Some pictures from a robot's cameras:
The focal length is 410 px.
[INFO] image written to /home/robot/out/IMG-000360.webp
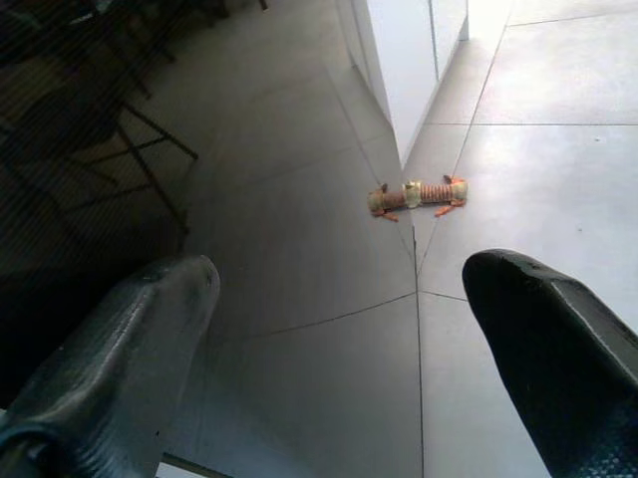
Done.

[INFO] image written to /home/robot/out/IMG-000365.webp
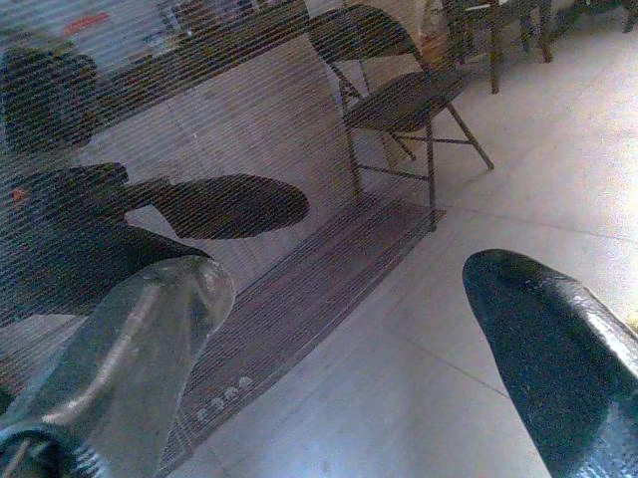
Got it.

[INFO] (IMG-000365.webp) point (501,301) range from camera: 8.4 cm
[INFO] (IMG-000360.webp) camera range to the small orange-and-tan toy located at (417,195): 107.4 cm
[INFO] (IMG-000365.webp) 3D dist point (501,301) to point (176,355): 6.6 cm
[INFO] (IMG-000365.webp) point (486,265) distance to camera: 9.5 cm
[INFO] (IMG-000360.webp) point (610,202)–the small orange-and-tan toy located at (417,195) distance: 42.9 cm
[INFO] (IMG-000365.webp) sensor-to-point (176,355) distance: 7.4 cm
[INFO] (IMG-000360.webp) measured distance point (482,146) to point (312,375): 77.7 cm
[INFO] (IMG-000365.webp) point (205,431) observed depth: 100.6 cm
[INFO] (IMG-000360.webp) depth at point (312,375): 88.1 cm
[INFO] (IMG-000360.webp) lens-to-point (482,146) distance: 113.7 cm
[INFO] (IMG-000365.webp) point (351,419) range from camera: 88.8 cm
